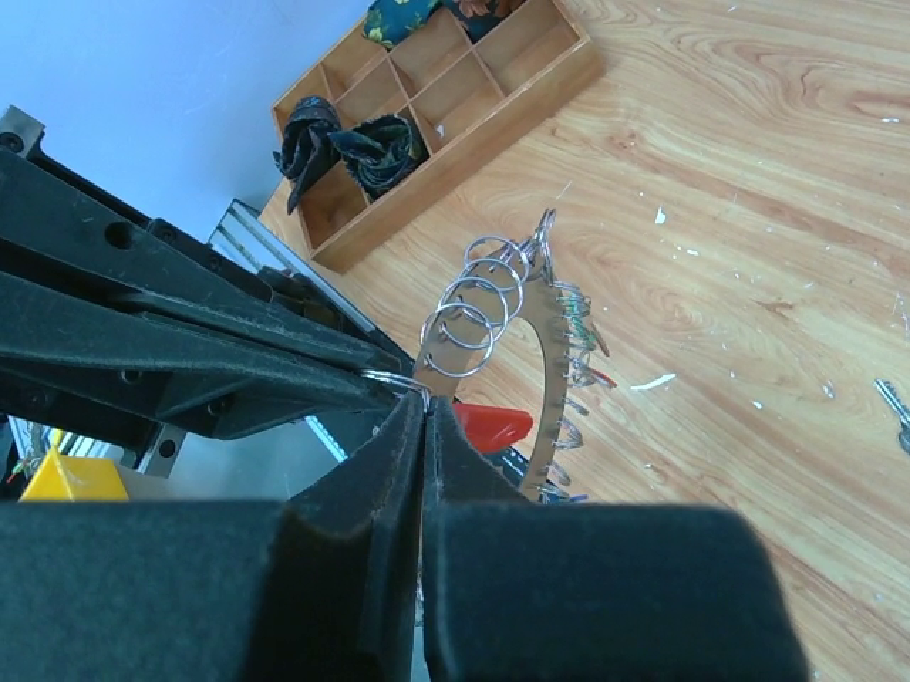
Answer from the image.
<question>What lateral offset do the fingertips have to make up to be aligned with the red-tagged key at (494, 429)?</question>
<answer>Roughly 0.02 metres right.</answer>
